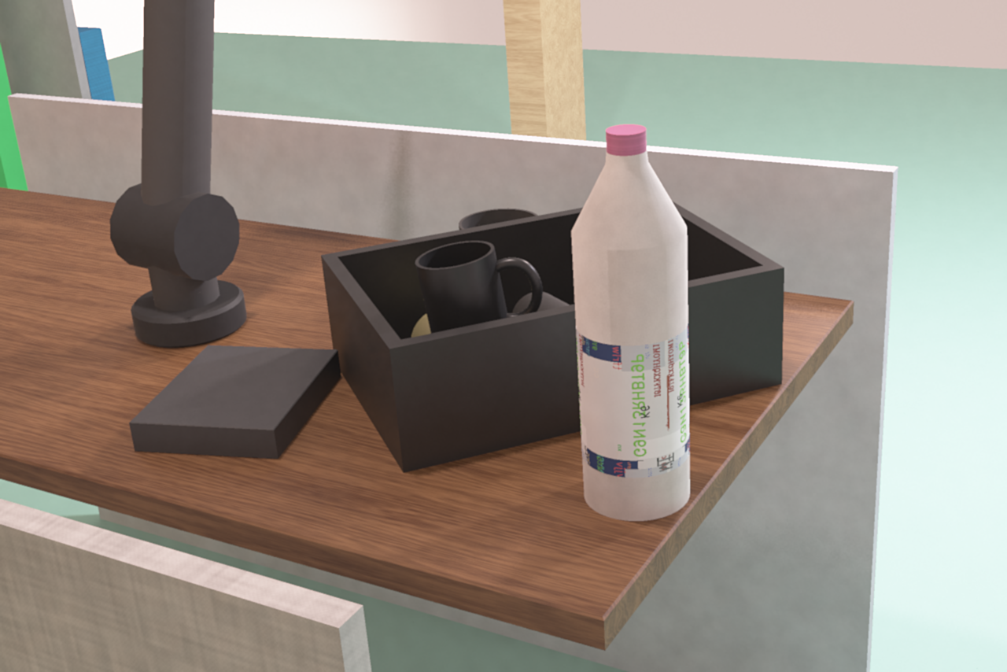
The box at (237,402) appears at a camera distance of 1.244 m.
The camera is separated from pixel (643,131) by 0.974 m.
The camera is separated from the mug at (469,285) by 1.171 m.
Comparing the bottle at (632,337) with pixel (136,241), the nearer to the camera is the bottle at (632,337).
